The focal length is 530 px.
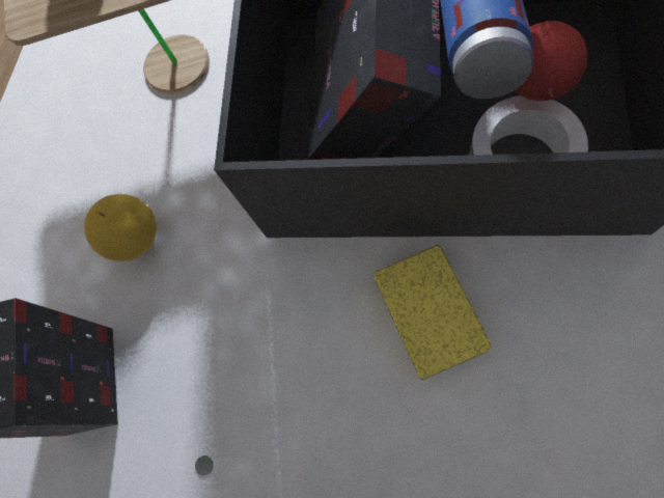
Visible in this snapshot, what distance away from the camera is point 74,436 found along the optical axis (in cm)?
55.7

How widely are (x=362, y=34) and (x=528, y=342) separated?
1.090 ft

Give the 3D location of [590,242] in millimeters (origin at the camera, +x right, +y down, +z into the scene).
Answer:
(265, -7, 544)

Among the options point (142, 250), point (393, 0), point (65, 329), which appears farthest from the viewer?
point (142, 250)

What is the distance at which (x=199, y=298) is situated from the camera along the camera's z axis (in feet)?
1.917

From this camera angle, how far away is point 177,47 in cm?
68.6

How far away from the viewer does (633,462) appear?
478mm

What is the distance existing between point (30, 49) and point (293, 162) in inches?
20.85

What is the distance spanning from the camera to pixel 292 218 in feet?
1.751

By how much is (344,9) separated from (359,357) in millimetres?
352

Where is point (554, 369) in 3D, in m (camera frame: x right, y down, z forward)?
(0.214, 0.116, 0.511)

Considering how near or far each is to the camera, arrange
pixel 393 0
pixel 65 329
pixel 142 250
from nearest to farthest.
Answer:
pixel 393 0 → pixel 65 329 → pixel 142 250

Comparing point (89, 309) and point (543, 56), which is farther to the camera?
point (89, 309)

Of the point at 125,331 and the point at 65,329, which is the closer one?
the point at 65,329

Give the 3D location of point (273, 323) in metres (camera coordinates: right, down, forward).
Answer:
(-0.062, 0.079, 0.564)

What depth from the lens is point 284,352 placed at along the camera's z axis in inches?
21.77

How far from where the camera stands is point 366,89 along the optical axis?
1.484 feet

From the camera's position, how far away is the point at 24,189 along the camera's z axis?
0.661 m

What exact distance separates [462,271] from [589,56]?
0.964 ft

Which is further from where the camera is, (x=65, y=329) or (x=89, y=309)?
(x=89, y=309)

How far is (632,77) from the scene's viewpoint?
56.5 cm

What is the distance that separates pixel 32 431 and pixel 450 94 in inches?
21.40

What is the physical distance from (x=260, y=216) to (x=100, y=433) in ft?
0.927
